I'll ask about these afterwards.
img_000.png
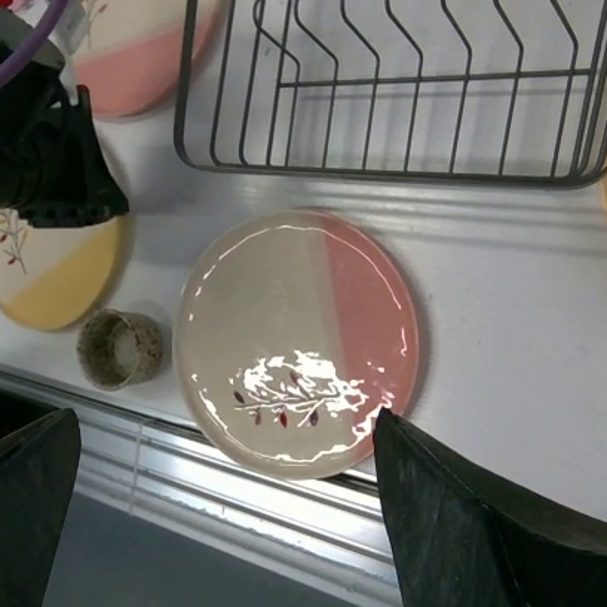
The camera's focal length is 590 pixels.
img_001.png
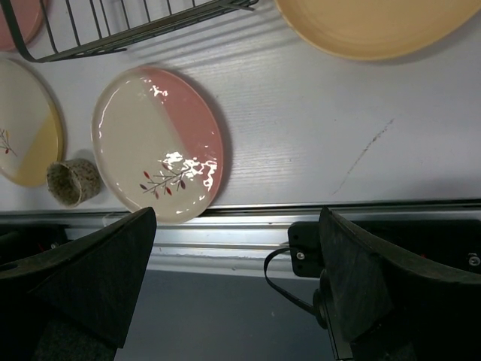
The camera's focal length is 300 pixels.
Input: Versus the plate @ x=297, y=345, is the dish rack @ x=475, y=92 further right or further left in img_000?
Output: right
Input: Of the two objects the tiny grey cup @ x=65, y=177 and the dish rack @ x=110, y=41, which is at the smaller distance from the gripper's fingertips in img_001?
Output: the dish rack
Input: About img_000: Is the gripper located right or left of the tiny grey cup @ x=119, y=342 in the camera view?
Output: right
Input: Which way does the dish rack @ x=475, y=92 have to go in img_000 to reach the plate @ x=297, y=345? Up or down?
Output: down
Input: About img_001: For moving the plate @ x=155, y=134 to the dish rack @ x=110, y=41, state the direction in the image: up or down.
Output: up
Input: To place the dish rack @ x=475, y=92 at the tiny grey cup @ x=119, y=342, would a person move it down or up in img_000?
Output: down
